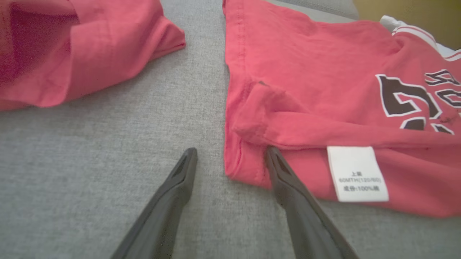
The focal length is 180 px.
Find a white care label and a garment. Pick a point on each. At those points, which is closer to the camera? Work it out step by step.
White care label: at (361, 187), depth ~ 9.1 cm
Garment: at (338, 85), depth ~ 15.1 cm
Depths: 9.1 < 15.1
Closer to the camera: white care label
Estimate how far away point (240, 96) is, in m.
0.12
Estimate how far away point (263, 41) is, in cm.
15.3
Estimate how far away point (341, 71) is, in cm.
16.2
